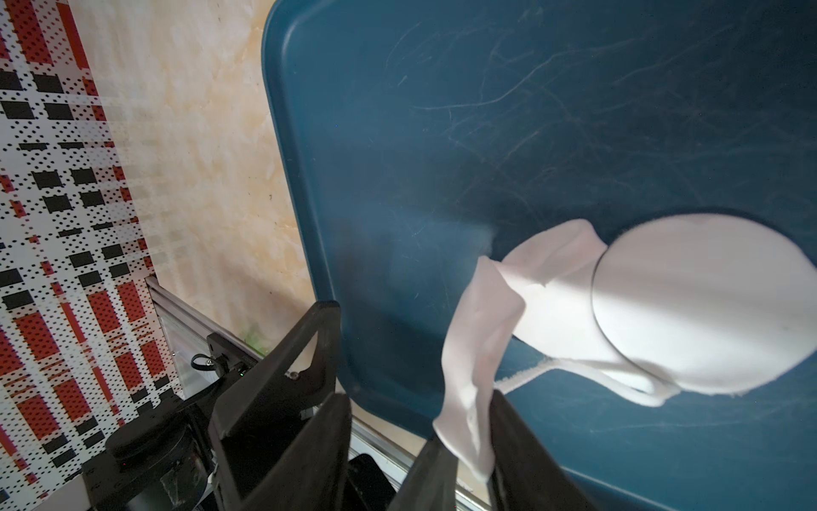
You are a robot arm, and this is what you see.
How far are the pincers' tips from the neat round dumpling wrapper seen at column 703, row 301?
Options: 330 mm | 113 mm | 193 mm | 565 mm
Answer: 113 mm
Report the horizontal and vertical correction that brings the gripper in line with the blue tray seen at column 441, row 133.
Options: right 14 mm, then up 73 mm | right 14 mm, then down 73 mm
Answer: right 14 mm, then up 73 mm
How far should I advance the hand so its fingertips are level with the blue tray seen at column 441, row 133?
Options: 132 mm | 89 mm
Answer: 89 mm
